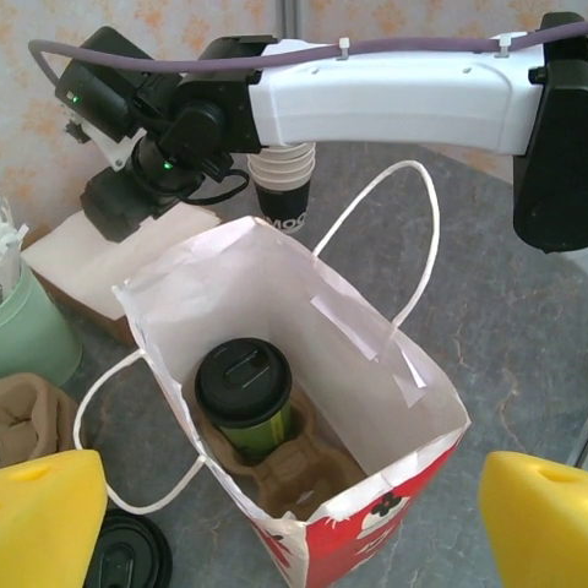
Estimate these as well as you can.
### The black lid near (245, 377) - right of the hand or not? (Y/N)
N

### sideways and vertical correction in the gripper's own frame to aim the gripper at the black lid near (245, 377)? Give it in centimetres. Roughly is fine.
left: 4 centimetres, then down: 18 centimetres

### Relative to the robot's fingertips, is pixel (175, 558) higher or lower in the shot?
lower

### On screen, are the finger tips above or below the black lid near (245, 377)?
below

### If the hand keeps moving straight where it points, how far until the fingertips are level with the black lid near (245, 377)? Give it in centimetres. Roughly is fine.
28 centimetres

